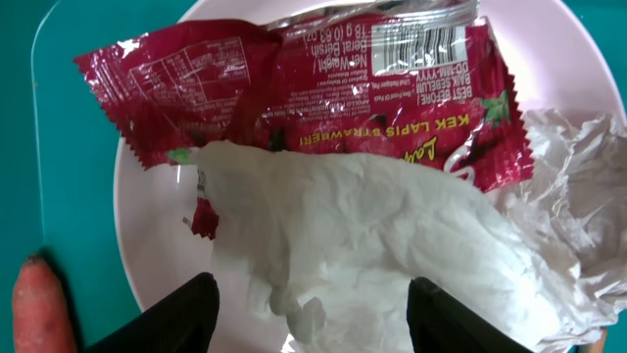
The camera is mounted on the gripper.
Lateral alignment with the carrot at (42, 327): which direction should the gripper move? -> left
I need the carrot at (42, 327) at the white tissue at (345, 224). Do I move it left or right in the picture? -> right
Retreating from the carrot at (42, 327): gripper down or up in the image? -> up
